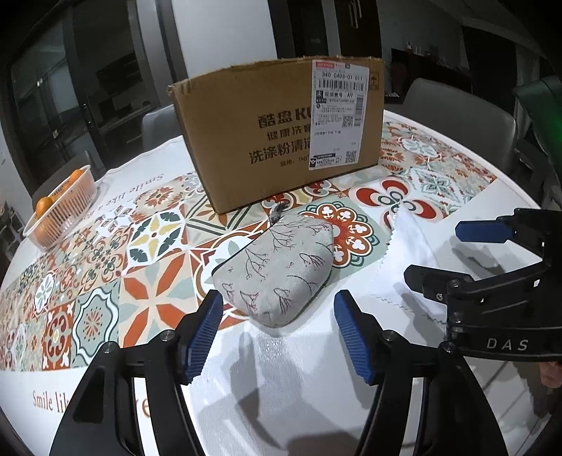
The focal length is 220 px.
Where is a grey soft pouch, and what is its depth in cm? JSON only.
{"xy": [270, 281], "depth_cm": 13.8}
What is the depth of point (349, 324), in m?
0.092
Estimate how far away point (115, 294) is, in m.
0.178
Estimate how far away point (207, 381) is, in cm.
11.8
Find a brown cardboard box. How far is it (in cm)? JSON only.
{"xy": [227, 111], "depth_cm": 16.0}
